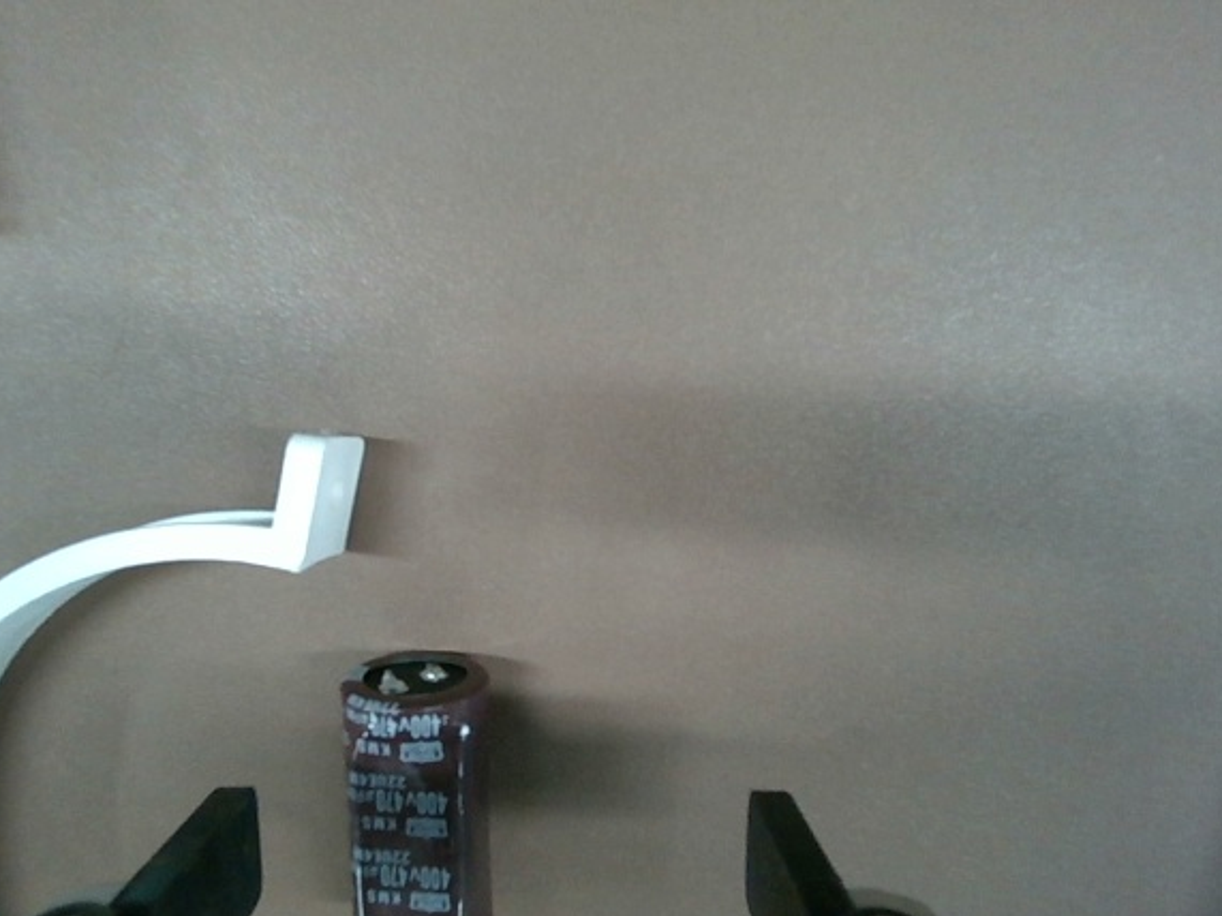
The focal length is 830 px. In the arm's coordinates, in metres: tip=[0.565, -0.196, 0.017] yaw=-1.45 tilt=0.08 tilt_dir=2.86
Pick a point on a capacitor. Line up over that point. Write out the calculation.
Capacitor: pixel (416, 818)
Where the gripper would land: (512, 780)
Offset right in the image ≈ -0.016 m
Offset up in the image ≈ 0.006 m (measured in the arm's xy plane; from this camera angle, the point appears below the landing spot)
Image right, in the arm's axes = (cos(yaw), sin(yaw)) = (cos(-1.45), sin(-1.45)) = (0.121, -0.993)
Image up, in the arm's axes = (-sin(yaw), cos(yaw)) = (0.993, 0.121)
Move = offset right × image right + offset up × image up = -0.016 × (0.121, -0.993) + 0.006 × (0.993, 0.121) = (0.004, 0.017) m
Target = tip + move = (0.565, -0.196) + (0.004, 0.017) = (0.569, -0.179) m
Length of the move = √(0.004² + 0.017²) = 0.017 m
Lined up before the move (within 0.02 m)? 0.017 < 0.02, so yes
